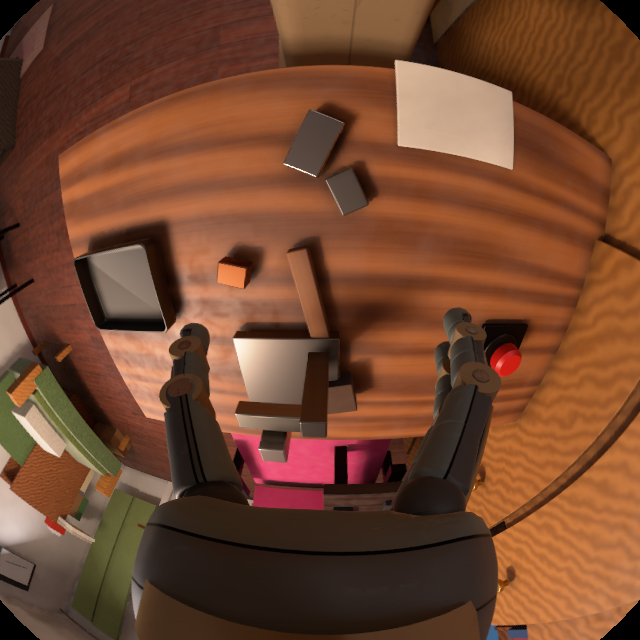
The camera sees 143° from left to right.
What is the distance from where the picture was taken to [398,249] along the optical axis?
256 millimetres

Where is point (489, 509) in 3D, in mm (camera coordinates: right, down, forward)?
(426, 477, 418)

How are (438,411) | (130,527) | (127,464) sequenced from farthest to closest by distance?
(127,464) → (130,527) → (438,411)

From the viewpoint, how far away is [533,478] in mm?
311

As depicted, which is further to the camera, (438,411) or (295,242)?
(295,242)

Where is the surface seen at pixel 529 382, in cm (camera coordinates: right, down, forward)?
(38.7, 11.5, 35.3)

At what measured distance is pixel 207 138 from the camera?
200mm

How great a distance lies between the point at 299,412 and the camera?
0.223 meters

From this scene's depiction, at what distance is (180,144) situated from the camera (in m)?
0.201

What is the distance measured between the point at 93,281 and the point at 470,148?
0.521 m

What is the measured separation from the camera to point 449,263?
26.0 cm

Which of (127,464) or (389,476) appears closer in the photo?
(389,476)

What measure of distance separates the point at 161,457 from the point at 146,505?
848mm

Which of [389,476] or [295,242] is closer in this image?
[295,242]

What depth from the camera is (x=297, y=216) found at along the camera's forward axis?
244 millimetres

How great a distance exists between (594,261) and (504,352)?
22.8 cm

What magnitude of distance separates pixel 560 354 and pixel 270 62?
4.103ft

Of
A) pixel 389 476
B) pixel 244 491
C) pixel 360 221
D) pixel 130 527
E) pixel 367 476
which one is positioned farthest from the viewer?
pixel 130 527

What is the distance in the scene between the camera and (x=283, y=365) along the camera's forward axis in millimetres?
317

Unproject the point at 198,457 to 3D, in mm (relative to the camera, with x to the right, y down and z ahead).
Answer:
(-31, 35, 54)

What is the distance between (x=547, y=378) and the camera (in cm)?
33.7

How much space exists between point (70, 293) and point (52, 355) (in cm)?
112.0

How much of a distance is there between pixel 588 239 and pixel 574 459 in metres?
0.350
